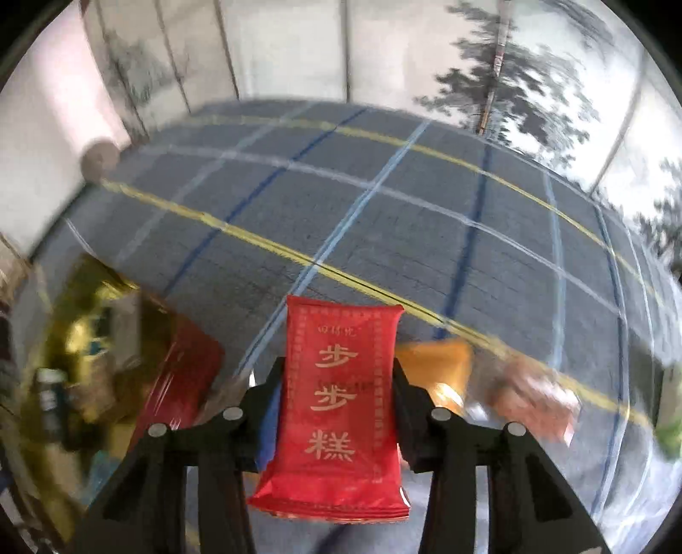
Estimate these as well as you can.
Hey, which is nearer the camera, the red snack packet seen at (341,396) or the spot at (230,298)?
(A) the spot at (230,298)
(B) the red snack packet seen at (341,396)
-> B
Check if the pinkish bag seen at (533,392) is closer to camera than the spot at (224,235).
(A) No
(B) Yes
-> B
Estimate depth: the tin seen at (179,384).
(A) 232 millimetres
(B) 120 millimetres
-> B
